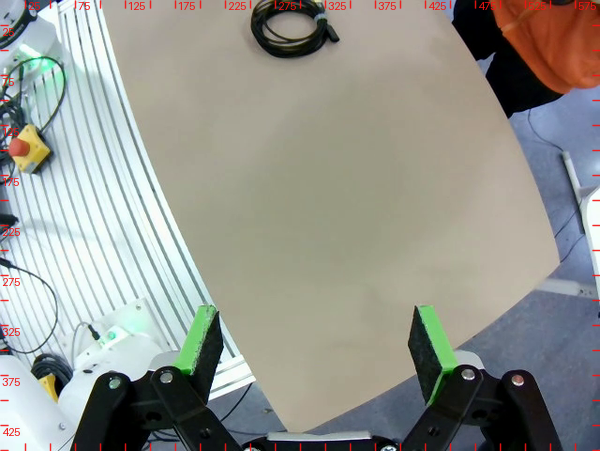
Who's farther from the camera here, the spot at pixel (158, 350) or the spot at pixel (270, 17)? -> That's the spot at pixel (158, 350).
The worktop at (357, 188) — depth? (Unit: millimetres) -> About 498 mm.
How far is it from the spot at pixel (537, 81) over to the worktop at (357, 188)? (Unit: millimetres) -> Straight line: 545 mm.
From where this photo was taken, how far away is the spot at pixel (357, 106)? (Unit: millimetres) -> Somewhere near 503 mm.
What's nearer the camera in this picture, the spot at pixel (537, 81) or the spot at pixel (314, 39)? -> The spot at pixel (314, 39) is nearer the lens.
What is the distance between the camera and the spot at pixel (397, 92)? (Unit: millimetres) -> Maybe 511 mm.
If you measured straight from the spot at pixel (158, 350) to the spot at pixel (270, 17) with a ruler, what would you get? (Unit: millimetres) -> Approximately 623 mm.
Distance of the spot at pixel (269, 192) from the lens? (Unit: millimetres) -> 485 mm or so.
